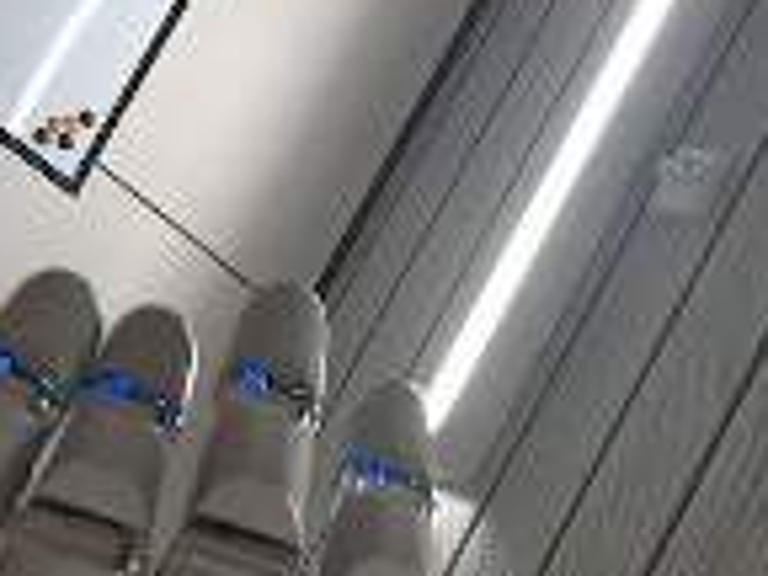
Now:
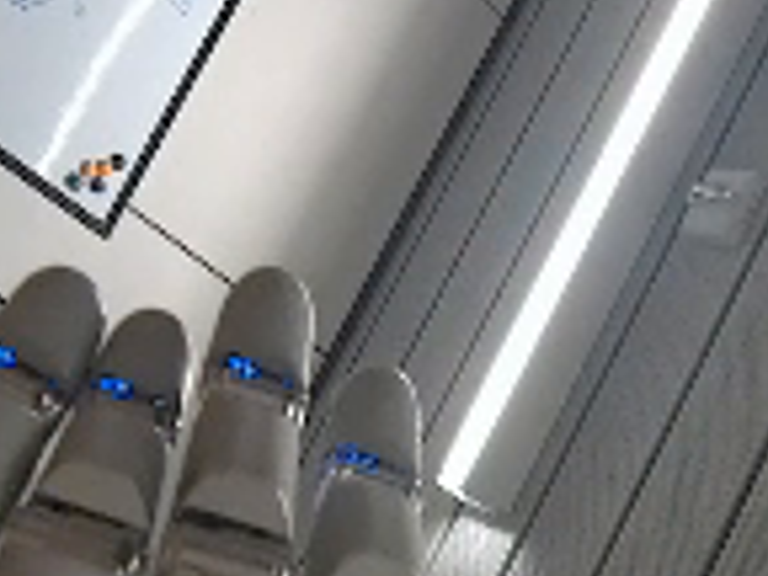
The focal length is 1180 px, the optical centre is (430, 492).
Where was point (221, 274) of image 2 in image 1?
[197, 243]
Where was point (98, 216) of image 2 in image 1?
[66, 173]
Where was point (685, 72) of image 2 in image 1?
[658, 47]
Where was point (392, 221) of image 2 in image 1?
[364, 188]
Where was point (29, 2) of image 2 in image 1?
out of view
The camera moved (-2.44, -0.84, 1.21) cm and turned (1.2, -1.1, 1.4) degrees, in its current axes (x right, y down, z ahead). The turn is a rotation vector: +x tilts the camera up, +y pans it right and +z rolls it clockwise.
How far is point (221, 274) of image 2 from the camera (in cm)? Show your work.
In image 1: (197, 243)
Lens distortion: small, but non-square pixels can throw off triangulation
Estimated depth ~ 260.2 cm
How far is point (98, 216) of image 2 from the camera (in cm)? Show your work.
In image 1: (66, 173)
Lens distortion: small, but non-square pixels can throw off triangulation
Estimated depth ~ 217.0 cm
